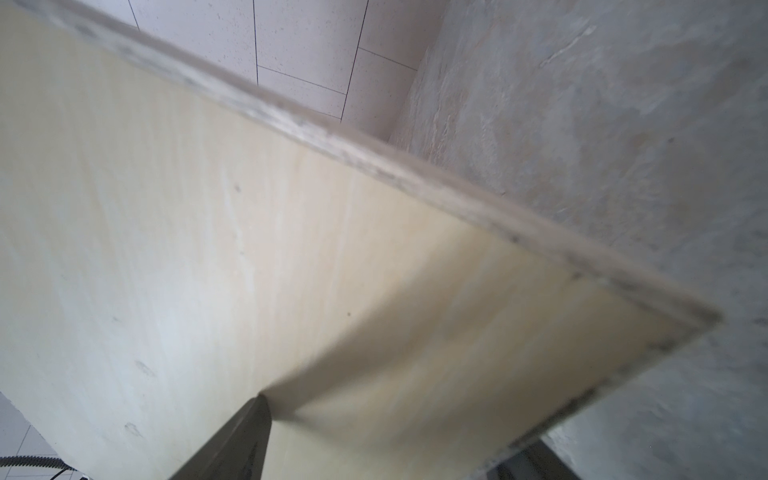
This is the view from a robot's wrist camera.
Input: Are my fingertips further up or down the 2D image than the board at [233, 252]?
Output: The fingertips are further down in the 2D image.
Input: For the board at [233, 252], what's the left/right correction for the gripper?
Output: 3.4 centimeters to the left or so.
